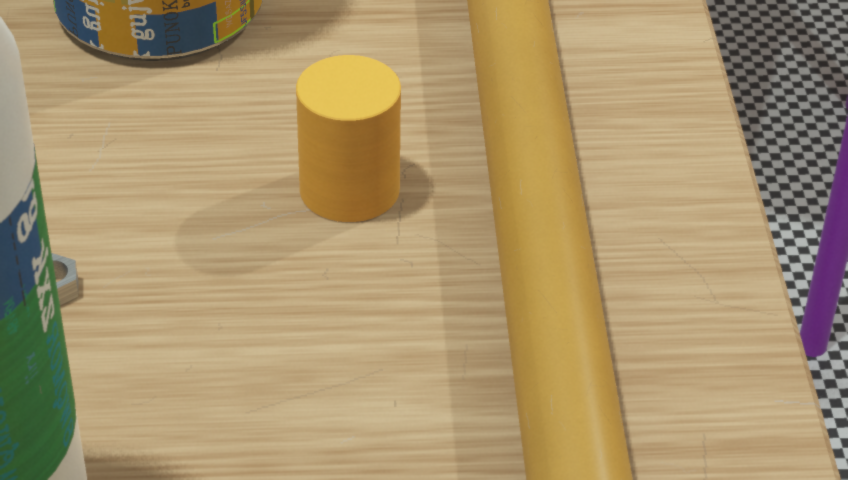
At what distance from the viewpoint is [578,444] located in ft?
1.437

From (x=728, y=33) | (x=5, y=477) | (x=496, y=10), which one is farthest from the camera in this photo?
(x=728, y=33)

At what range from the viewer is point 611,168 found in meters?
0.549

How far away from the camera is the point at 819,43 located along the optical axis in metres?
2.163

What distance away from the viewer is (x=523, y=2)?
564 mm

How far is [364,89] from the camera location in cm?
51.4

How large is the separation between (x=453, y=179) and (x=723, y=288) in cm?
8.4

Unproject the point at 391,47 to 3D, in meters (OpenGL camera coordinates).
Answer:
(-0.010, 0.060, -0.589)

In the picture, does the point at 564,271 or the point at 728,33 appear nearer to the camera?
the point at 564,271

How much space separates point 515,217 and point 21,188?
17.0 centimetres

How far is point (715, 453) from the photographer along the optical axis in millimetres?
470

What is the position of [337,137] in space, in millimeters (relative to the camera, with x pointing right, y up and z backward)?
(-23, 27, -509)

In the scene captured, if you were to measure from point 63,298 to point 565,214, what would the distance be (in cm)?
13.4

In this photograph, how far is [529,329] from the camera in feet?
1.540

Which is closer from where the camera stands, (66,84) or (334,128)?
(334,128)

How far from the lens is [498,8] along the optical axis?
564mm

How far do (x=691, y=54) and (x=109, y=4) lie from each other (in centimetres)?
17.9
